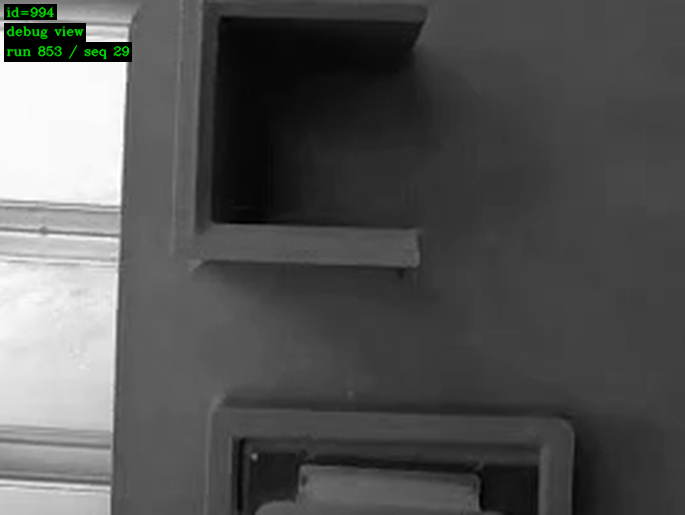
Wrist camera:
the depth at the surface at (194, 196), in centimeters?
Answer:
The surface at (194, 196) sits about 13.4 cm away.
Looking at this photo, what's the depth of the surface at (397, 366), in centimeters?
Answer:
I'd estimate 17.5 cm.
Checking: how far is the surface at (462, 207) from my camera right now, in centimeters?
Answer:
It's roughly 17.6 cm from the lens.
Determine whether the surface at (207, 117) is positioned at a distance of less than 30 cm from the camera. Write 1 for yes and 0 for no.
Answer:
1
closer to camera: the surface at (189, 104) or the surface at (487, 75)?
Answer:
The nearer one is the surface at (189, 104).
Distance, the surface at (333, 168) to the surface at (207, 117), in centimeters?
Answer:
Close to 4.3 cm.
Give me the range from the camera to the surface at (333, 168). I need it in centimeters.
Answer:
It's about 17.5 cm away.
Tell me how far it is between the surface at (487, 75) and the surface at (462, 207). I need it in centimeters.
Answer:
approx 2.3 cm
